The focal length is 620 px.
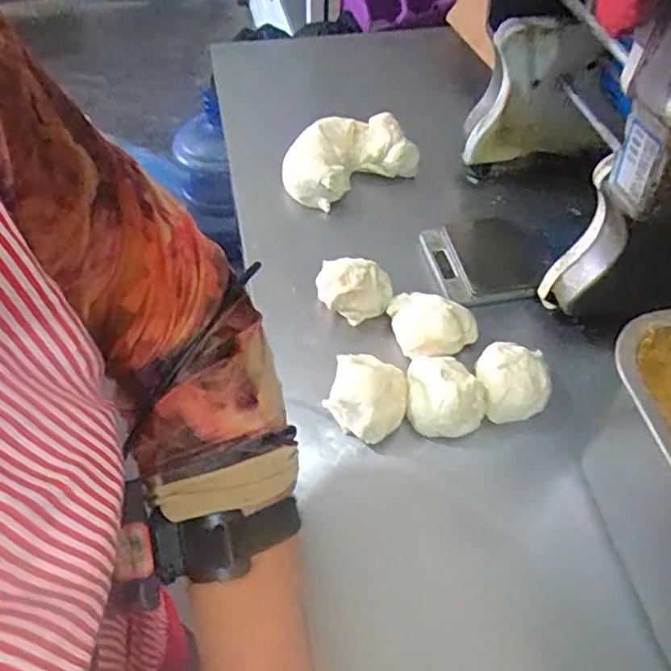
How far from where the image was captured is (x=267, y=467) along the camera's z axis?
0.337m

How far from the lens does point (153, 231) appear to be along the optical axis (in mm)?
305

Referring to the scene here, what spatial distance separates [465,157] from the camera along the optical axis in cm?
72.5

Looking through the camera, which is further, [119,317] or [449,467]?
[449,467]

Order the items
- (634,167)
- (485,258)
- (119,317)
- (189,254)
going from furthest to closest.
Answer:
(485,258) > (634,167) > (189,254) > (119,317)

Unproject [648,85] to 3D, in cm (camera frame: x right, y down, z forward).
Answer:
(20.5, -16.4, 40.3)

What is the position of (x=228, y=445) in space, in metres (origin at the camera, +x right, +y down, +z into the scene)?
(-0.057, 0.059, 0.332)

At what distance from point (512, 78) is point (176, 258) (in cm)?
47.7

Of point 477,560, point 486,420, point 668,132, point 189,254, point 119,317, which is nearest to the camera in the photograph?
point 119,317

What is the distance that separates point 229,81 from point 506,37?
459 millimetres

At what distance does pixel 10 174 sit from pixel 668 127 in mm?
383

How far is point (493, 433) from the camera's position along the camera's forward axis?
53.9 centimetres

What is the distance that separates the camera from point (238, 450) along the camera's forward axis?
0.333 m

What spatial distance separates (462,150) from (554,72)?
0.125 m

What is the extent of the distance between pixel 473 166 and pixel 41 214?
590 mm

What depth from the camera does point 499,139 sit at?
2.331 feet

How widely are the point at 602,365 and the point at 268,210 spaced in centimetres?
54.9

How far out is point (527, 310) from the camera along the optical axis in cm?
62.5

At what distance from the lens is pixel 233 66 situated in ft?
2.958

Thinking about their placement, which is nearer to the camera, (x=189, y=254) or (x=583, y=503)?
(x=189, y=254)

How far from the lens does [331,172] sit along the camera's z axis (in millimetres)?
670

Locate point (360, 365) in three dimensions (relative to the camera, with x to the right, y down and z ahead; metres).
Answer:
(0.021, 0.026, 0.524)

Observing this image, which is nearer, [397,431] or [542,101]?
[397,431]
